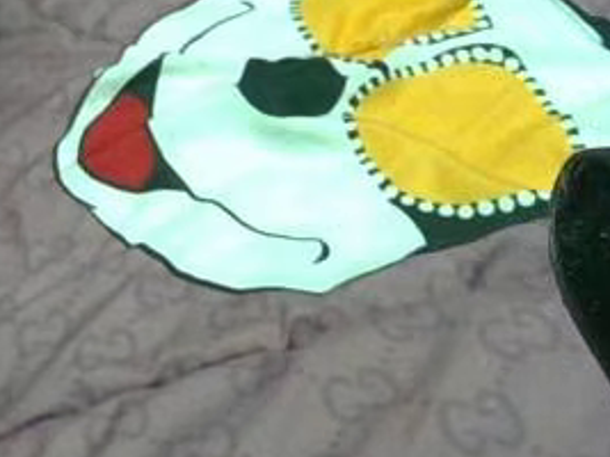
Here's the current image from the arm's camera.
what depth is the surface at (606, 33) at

about 32 cm

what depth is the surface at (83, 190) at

about 29 cm

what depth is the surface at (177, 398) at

about 22 cm

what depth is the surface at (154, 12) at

about 36 cm

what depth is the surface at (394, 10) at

about 34 cm

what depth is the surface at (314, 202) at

about 27 cm

